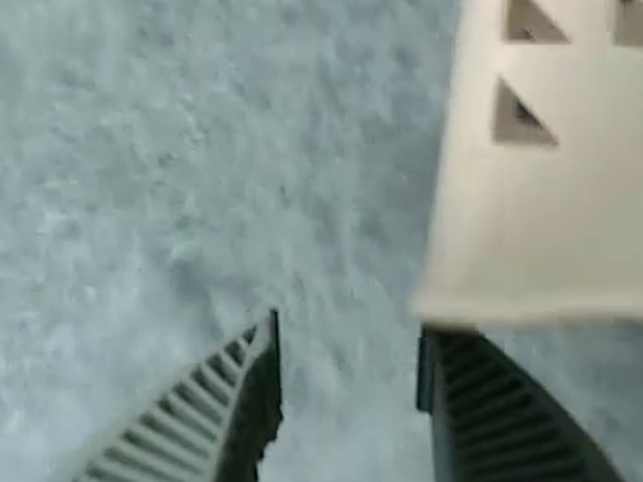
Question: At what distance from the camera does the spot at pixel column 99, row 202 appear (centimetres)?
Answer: 20.1cm.

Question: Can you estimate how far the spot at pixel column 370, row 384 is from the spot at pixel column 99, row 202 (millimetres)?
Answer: 89mm.

